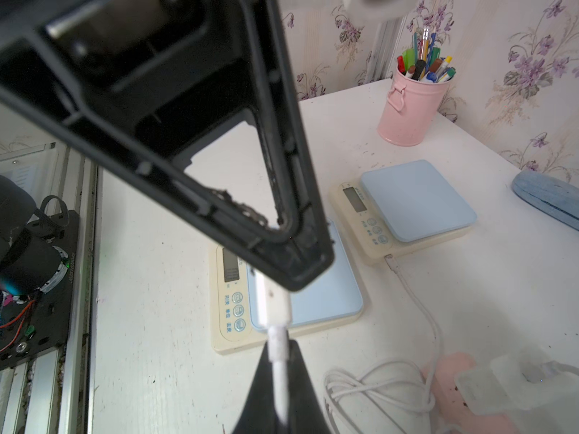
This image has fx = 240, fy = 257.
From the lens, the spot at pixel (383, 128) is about 20 inches away.
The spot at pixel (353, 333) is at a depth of 11 inches.
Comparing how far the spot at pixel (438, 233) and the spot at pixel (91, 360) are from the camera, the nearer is the spot at pixel (91, 360).
